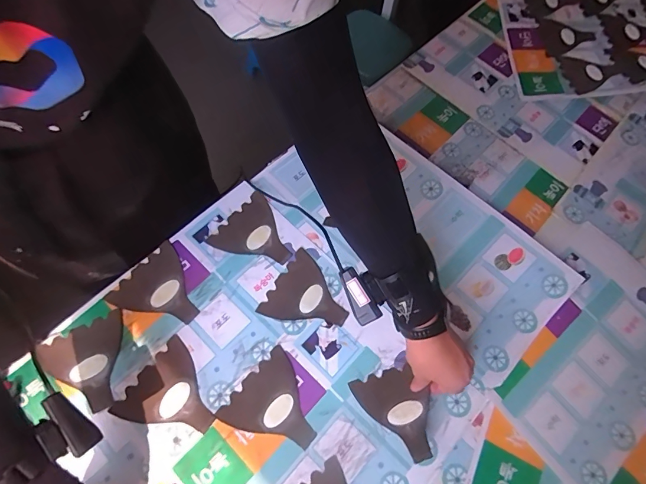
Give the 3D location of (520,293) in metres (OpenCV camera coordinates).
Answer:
(0.327, 0.085, 0.644)

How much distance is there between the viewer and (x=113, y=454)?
1.686ft

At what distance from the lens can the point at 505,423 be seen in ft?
1.841

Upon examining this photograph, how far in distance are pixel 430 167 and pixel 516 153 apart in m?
0.218

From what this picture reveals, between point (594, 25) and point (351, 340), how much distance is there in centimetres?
99.7

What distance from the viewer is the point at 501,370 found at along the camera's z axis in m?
0.589

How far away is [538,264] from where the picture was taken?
0.651 m

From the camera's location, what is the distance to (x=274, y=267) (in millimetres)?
637

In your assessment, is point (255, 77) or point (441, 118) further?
point (255, 77)

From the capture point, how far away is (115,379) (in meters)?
0.548

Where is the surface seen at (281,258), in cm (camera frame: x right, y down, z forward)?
(-6.9, 2.8, 64.5)

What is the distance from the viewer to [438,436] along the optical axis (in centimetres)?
55.1

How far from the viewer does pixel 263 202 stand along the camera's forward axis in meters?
0.681

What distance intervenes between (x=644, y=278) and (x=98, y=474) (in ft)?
2.992

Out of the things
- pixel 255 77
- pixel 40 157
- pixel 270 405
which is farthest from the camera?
pixel 255 77

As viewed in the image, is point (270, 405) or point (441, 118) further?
point (441, 118)

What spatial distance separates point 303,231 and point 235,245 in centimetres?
11.7

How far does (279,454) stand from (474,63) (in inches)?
35.00

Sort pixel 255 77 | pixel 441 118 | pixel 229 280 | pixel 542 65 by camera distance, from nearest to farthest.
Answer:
pixel 229 280 → pixel 441 118 → pixel 542 65 → pixel 255 77

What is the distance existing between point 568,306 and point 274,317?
0.483m

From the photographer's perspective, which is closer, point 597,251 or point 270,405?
point 270,405

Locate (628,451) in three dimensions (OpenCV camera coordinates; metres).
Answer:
(0.443, 0.303, 0.563)

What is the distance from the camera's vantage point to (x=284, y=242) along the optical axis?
0.662m
